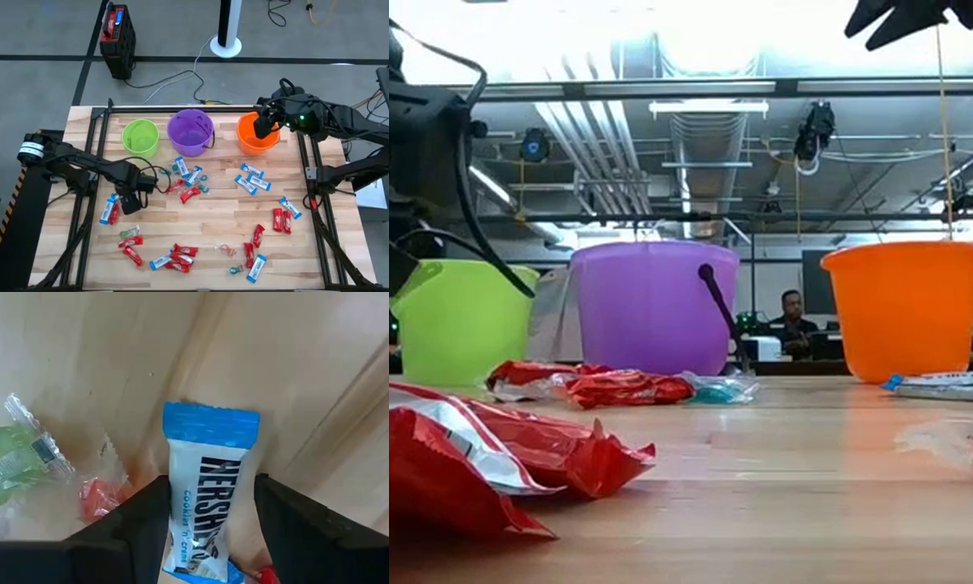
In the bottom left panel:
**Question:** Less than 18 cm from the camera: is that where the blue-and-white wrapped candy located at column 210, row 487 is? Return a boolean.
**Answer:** True

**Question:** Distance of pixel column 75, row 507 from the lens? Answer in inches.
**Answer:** ~5.0 in

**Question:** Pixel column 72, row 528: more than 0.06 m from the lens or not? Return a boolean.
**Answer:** True

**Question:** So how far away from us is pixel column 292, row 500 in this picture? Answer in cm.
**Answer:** ~8.1 cm

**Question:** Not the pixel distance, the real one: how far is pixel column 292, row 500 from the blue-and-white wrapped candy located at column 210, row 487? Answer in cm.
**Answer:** ~3.2 cm

